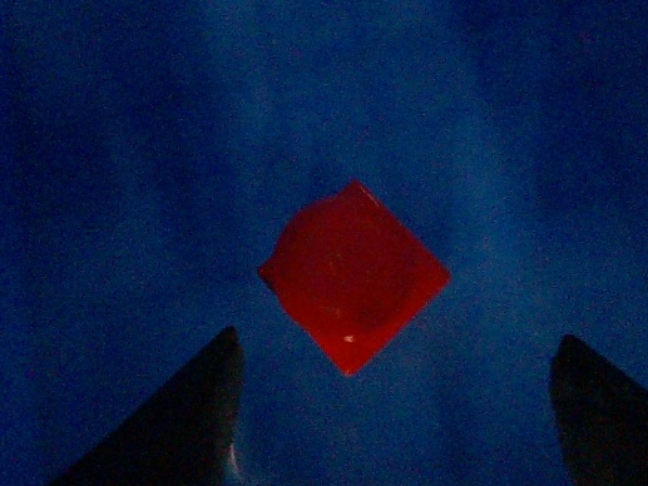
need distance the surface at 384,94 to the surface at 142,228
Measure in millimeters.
Roughly 89 mm
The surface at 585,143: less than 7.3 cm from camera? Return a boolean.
False
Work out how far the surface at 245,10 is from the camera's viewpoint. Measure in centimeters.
Roughly 16.7 cm
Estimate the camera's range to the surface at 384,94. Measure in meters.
Roughly 0.157 m
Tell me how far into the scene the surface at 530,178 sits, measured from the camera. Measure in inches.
Roughly 5.8 in
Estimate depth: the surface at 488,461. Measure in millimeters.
Roughly 141 mm
